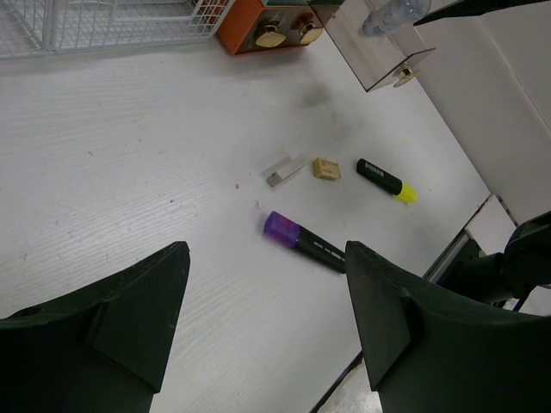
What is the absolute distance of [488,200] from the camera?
66.9cm

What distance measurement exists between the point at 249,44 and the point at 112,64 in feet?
0.54

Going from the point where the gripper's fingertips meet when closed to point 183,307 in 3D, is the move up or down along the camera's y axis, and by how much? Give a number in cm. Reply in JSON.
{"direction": "down", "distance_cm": 5.9}

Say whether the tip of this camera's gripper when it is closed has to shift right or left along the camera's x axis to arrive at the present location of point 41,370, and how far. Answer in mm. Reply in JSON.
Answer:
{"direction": "left", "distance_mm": 36}

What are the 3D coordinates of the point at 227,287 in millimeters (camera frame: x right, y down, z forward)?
(-43, 65, 289)

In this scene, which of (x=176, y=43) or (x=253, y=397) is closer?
(x=253, y=397)

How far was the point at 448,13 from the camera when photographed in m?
0.32

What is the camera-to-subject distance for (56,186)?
0.803ft

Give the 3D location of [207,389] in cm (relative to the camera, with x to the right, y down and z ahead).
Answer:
(-5.2, 13.2, 24.9)

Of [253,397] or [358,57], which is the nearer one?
[253,397]

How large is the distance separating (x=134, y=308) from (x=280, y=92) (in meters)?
0.39

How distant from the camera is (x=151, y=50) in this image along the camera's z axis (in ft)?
1.13

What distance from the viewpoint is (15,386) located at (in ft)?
0.19

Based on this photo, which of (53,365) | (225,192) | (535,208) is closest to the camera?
(53,365)

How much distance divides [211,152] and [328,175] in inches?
5.74

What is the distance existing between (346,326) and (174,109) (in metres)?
0.28

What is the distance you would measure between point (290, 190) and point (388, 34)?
20.2cm

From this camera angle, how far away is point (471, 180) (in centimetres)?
66.8

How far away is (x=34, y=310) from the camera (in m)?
0.08

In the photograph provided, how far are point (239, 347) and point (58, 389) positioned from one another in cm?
22.3

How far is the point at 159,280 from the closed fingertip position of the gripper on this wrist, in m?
0.05

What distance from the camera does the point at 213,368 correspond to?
0.26 m

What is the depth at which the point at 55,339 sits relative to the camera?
0.06 metres

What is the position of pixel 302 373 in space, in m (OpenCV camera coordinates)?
(0.022, 0.144, 0.297)

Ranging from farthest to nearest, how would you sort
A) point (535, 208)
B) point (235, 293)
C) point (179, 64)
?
point (535, 208), point (179, 64), point (235, 293)

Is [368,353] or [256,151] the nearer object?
[368,353]

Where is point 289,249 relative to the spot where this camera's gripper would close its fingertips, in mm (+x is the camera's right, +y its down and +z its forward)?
(18, 22, 194)
